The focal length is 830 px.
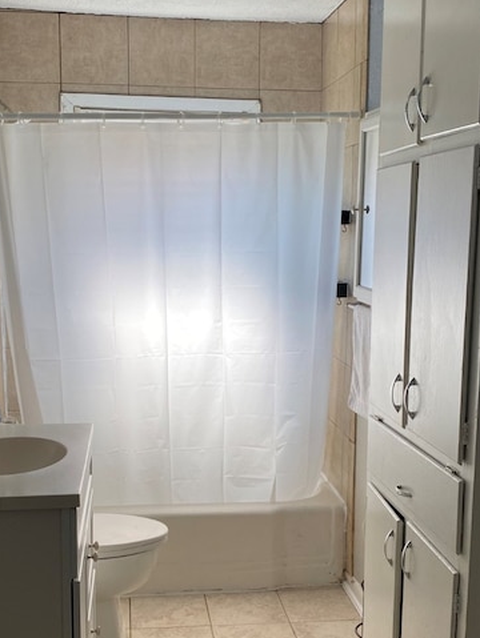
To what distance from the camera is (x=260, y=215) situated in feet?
10.9

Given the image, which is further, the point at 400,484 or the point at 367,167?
the point at 367,167

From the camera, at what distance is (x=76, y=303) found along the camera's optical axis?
3231mm

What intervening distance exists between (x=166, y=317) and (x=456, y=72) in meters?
1.75

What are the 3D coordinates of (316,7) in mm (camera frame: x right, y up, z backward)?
(328, 1338, -3634)

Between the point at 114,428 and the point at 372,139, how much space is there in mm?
1547

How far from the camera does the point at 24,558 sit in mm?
1867

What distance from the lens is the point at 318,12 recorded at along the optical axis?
3.72 meters

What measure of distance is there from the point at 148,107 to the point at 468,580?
9.04ft

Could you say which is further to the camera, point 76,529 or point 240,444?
point 240,444

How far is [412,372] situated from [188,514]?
1658 millimetres

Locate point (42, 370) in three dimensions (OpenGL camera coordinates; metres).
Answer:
(-0.78, -0.21, -3.25)

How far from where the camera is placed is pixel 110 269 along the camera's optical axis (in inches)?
128

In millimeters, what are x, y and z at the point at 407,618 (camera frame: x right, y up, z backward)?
(429, -770, -2088)

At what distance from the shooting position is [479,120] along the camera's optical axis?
5.57 feet

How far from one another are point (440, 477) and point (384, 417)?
388 millimetres

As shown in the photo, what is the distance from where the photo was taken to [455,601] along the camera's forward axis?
179cm

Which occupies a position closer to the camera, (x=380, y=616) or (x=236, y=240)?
(x=380, y=616)

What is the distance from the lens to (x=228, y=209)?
330cm

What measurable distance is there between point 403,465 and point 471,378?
0.44 m

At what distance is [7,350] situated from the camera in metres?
3.44

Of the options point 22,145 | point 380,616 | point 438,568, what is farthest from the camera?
point 22,145

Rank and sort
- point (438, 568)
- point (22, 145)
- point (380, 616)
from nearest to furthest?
point (438, 568), point (380, 616), point (22, 145)
